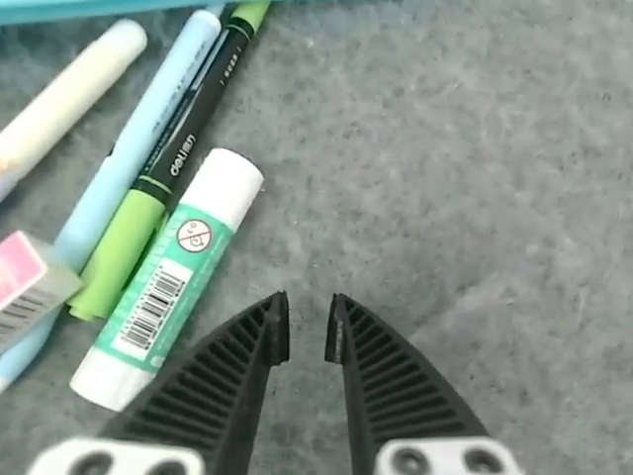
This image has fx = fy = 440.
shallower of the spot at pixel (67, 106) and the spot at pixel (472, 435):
the spot at pixel (472, 435)
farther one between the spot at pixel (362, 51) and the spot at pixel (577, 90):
the spot at pixel (577, 90)
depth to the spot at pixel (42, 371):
129 mm
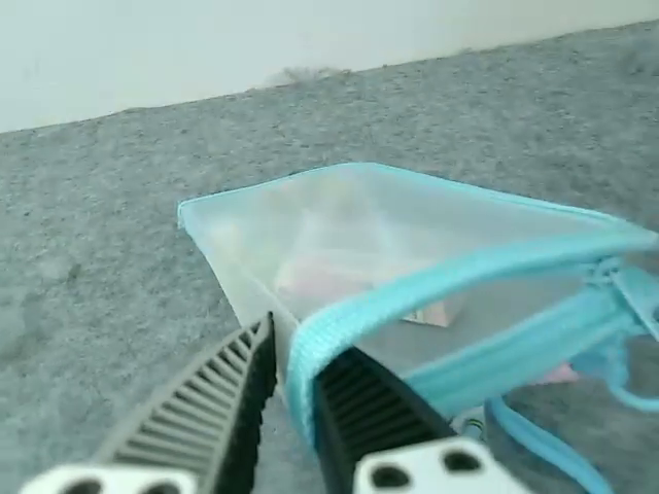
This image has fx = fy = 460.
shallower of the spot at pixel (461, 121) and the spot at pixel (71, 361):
the spot at pixel (71, 361)
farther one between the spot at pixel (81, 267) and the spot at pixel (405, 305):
the spot at pixel (81, 267)
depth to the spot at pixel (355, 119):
372 mm
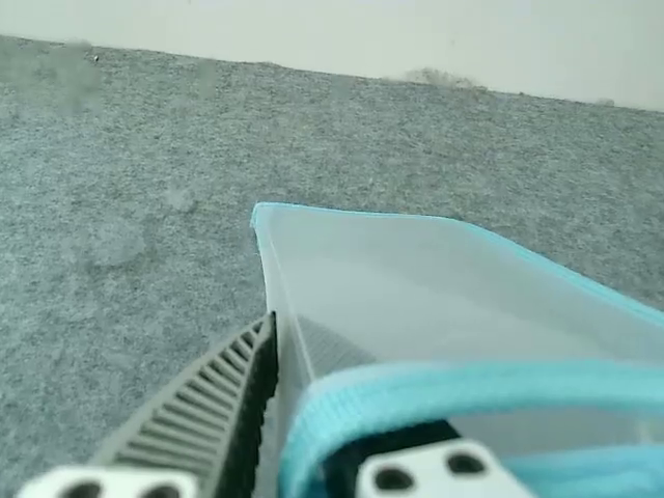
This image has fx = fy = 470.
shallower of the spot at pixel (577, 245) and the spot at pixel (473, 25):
the spot at pixel (577, 245)
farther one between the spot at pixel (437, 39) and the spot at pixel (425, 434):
the spot at pixel (437, 39)
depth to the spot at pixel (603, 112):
412 mm
